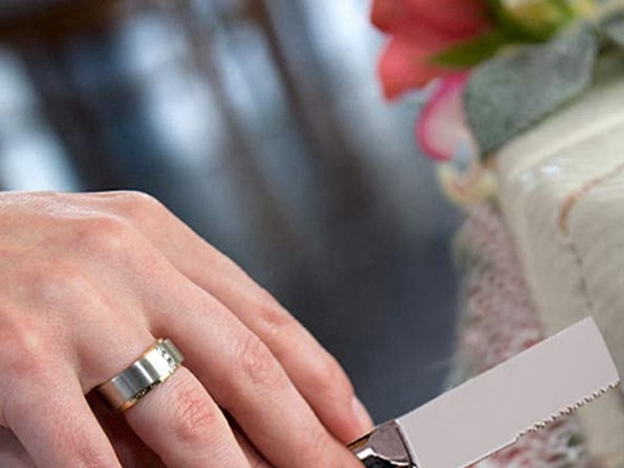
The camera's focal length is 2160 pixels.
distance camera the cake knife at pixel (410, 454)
49.7 centimeters
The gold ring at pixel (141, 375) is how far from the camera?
48.6 centimeters
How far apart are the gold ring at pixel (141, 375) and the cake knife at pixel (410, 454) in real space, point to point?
6.4 centimeters
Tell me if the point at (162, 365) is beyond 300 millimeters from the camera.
Yes
